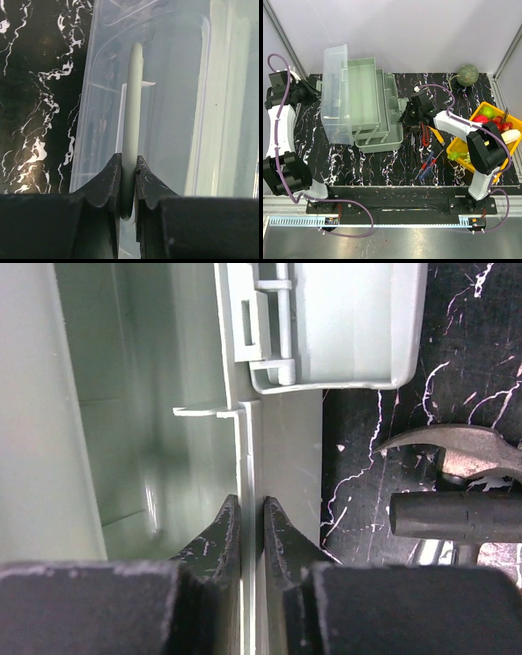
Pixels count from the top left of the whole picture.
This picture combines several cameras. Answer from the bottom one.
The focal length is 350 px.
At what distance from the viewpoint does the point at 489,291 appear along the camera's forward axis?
0.158 metres

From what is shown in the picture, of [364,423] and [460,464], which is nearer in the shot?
[460,464]

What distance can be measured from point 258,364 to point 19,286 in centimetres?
8.9

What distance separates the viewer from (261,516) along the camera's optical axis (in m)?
0.136

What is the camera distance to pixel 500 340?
16.0 centimetres

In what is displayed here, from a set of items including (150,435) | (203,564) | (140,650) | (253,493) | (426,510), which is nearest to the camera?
(140,650)

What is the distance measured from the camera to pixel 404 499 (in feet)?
0.541

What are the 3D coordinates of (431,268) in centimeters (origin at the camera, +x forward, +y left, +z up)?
(16.9, -8.4, 9.3)

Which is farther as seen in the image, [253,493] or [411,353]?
[253,493]

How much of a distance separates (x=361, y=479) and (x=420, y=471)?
0.035 meters

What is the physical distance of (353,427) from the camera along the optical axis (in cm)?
21.0

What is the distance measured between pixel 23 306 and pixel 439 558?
233 mm

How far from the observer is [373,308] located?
11.2 centimetres

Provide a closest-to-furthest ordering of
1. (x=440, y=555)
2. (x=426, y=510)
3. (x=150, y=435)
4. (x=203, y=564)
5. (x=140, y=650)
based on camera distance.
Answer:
(x=140, y=650)
(x=203, y=564)
(x=426, y=510)
(x=440, y=555)
(x=150, y=435)

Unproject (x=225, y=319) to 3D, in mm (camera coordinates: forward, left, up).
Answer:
(116, 12, 47)

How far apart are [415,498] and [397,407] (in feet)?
0.183

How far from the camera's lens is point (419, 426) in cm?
18.9

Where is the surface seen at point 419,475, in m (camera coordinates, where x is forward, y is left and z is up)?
(0.195, -0.090, -0.010)

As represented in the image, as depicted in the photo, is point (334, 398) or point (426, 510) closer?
point (426, 510)

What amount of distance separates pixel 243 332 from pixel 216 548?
72 mm

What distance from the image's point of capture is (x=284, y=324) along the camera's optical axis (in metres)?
0.119

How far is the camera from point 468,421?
17.5 centimetres

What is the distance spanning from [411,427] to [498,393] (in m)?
0.043
